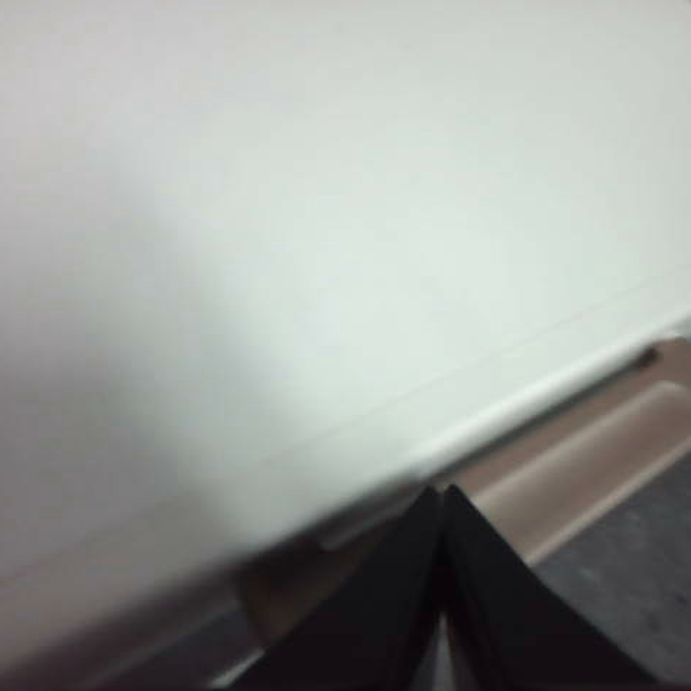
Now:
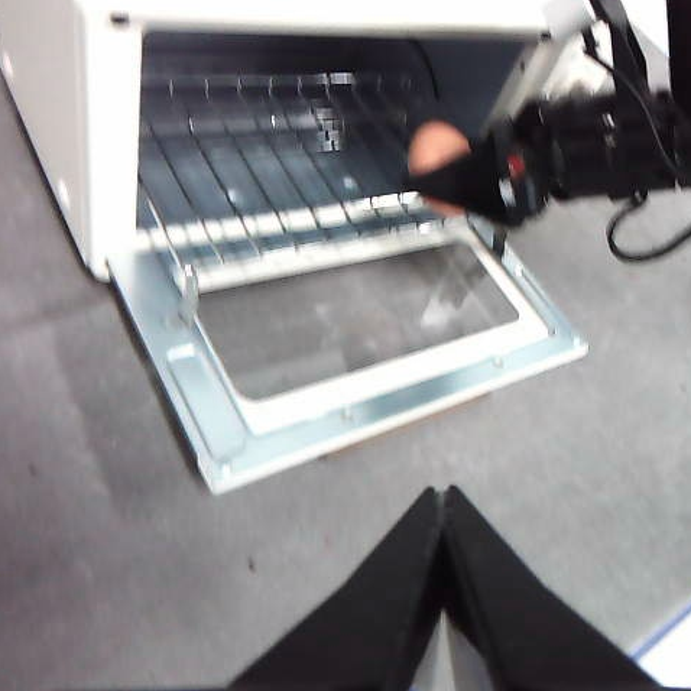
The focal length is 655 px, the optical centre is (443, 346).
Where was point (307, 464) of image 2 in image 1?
out of view
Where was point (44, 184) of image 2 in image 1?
out of view
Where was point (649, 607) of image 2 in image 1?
out of view
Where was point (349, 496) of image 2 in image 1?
out of view
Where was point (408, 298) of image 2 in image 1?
hidden
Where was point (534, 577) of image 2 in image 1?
on the gripper
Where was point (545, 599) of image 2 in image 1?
on the gripper
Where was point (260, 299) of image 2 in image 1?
out of view
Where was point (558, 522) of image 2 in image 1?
out of view
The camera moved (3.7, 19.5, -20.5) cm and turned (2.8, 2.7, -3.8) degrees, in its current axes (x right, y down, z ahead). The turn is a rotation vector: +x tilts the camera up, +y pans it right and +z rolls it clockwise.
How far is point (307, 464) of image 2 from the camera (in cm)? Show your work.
In image 1: out of view, so can't triangulate
Depth by eye: about 40.4 cm
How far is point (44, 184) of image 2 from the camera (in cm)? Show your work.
In image 1: out of view, so can't triangulate
Depth by eye: about 45.5 cm
